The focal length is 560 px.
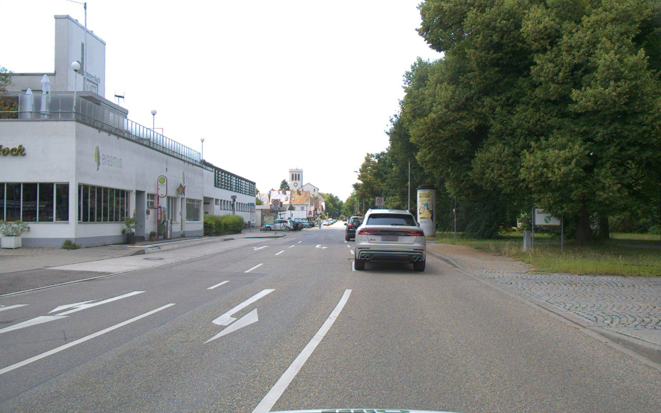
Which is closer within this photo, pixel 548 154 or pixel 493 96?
pixel 548 154

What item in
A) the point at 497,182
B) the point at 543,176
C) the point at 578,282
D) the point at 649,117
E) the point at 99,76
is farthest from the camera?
the point at 99,76

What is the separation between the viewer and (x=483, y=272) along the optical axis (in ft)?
51.4

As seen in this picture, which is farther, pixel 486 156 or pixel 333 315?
pixel 486 156

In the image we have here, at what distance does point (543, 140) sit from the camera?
21120 millimetres

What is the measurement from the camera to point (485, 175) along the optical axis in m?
22.3

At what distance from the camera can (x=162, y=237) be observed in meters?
32.8

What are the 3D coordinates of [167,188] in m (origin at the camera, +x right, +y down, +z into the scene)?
(-10.24, -0.87, 33.89)

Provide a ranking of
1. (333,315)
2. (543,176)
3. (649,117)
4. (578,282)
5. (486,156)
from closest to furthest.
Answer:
(333,315) < (578,282) < (649,117) < (543,176) < (486,156)

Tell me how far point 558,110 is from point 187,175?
25232 millimetres

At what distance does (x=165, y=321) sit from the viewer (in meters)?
7.88

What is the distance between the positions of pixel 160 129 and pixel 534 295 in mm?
27728

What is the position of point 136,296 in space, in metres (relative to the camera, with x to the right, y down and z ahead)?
(-3.88, 1.73, 10.82)

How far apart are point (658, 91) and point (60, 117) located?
72.6ft

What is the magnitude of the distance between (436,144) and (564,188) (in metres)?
6.01

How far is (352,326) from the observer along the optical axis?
7427 mm

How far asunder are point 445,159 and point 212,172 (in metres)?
45.3

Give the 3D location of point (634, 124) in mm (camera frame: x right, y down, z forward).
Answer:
(9862, -2468, 18356)

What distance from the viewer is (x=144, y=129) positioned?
30.4 metres

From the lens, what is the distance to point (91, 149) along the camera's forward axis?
77.5ft

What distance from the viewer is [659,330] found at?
7.23 m

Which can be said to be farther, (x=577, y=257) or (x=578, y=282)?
(x=577, y=257)

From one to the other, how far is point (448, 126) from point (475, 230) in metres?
18.1
